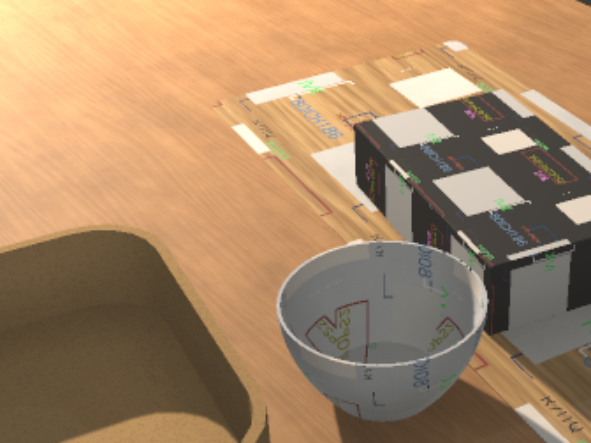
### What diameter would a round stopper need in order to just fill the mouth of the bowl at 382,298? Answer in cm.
Around 10.6cm

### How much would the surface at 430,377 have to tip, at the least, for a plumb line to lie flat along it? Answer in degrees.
Around 13°

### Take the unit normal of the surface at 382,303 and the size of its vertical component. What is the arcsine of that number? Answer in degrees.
Around 28°

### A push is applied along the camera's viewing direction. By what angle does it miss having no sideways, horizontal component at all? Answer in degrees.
Around 58°

